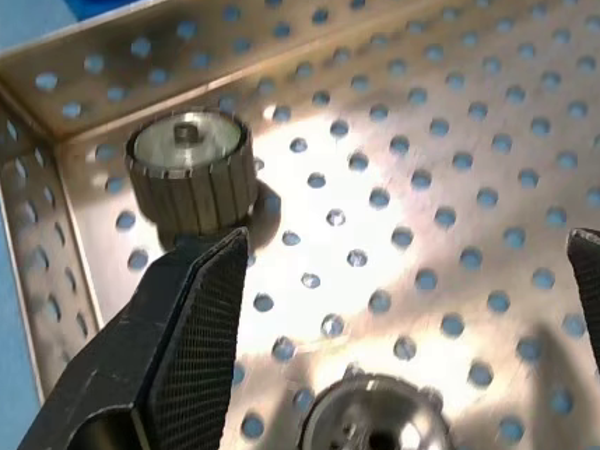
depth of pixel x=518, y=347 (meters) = 0.140
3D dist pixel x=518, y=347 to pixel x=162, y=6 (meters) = 0.139
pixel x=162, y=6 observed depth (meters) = 0.162
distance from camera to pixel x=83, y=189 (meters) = 0.179
